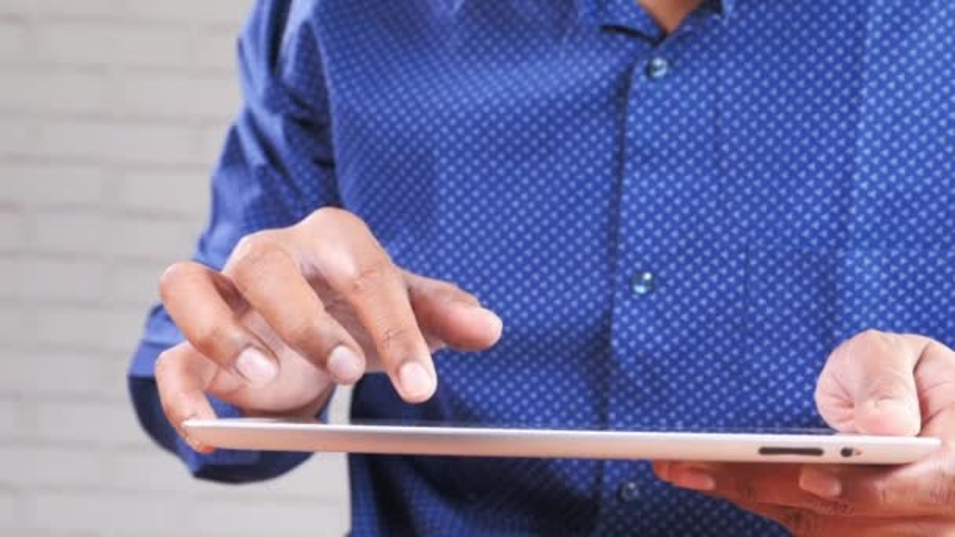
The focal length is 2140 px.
[INFO] the tablet @ (x=561, y=443) range from camera: 68 cm
[INFO] camera range to pixel (x=437, y=234): 95 cm
[INFO] pixel (x=706, y=190) camera distance: 90 cm
[INFO] pixel (x=204, y=336) depth: 76 cm
